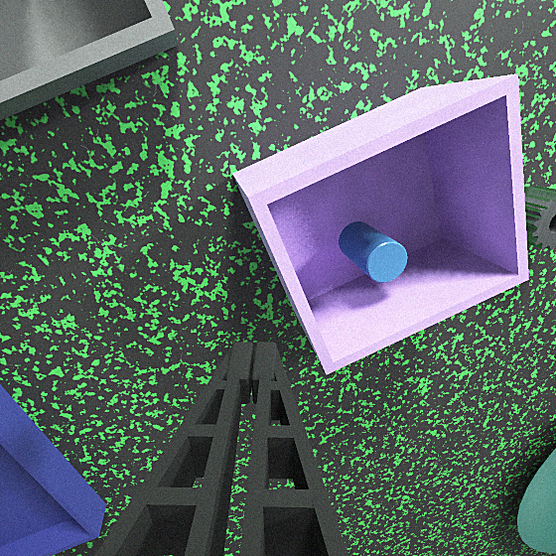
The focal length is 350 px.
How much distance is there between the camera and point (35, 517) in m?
0.223

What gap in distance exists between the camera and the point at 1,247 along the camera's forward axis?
0.158 m

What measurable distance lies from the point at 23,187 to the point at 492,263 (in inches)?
8.44

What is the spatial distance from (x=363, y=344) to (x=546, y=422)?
0.265m

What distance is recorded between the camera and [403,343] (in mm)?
232

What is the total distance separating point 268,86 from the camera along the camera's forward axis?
0.154 meters

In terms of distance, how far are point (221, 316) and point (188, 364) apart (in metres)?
0.037

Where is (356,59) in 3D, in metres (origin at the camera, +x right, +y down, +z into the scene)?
(0.035, -0.098, 0.157)

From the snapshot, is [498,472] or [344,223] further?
[498,472]

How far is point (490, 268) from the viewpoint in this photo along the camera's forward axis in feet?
0.538

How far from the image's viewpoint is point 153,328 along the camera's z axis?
190 mm

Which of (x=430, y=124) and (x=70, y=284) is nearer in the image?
(x=430, y=124)

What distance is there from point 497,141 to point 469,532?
39.7 cm

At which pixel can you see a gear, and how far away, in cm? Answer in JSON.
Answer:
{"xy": [540, 216], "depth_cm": 18.6}

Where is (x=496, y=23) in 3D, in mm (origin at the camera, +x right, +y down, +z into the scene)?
(102, -119, 163)

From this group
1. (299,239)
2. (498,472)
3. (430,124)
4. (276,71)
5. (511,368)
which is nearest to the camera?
(430,124)

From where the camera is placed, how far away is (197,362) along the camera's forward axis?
0.672 feet

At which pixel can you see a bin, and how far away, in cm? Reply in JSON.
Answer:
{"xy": [406, 198], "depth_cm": 18.6}

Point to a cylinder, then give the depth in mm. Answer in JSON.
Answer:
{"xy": [372, 251], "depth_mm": 155}

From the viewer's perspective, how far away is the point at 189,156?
0.521 ft
